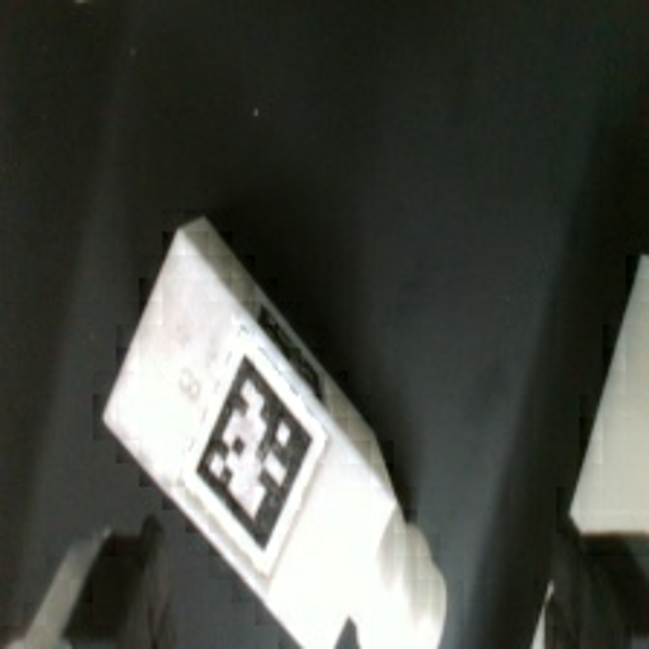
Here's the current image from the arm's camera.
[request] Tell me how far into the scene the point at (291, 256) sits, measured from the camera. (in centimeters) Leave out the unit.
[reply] 13.2
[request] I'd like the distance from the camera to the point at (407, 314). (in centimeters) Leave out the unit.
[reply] 13.6
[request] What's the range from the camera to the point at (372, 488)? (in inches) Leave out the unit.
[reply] 4.4
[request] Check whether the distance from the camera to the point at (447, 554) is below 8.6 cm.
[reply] no
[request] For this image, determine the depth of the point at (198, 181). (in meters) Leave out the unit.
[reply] 0.129
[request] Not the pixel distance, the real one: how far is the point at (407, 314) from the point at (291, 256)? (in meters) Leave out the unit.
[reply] 0.036
